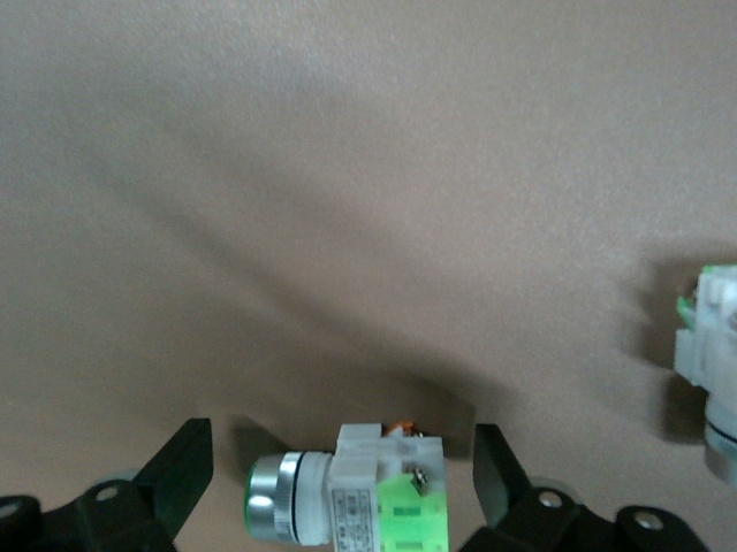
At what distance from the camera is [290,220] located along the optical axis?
0.14 meters

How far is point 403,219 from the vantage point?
0.437 ft

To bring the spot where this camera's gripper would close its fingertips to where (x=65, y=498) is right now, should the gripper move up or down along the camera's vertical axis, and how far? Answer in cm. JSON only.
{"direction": "down", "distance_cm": 1.9}

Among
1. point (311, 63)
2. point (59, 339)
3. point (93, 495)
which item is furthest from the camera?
point (59, 339)

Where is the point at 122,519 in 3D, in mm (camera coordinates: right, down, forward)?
(-52, 50, 93)

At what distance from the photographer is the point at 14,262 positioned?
146 millimetres

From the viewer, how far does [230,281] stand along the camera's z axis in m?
0.14

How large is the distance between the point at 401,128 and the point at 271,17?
0.05 metres

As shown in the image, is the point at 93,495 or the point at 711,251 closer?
the point at 93,495

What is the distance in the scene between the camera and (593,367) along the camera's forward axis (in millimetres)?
139

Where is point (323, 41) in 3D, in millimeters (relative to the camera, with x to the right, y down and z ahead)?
(-14, -67, 124)

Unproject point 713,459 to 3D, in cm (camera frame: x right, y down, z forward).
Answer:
(10.6, 5.5, 13.7)

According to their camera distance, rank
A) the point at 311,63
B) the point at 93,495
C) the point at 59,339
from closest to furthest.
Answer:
the point at 93,495, the point at 311,63, the point at 59,339

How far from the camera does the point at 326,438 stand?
0.15 metres

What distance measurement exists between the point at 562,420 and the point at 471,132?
0.311 feet

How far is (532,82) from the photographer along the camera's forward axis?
122 mm

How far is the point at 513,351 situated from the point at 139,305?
122 millimetres

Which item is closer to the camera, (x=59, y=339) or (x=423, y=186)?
(x=423, y=186)

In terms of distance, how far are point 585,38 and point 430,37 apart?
1.63 inches

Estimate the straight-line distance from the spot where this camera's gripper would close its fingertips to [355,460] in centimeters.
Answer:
3.2

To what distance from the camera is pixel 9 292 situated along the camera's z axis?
14.9 cm

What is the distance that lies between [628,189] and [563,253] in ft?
0.08

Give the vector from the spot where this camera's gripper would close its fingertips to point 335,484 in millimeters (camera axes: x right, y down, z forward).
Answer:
(0, -4, -37)

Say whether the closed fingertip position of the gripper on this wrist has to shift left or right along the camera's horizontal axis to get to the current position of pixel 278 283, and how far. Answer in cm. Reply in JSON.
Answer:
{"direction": "left", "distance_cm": 1.9}

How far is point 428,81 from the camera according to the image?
4.88 inches

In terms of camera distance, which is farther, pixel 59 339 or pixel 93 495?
pixel 59 339
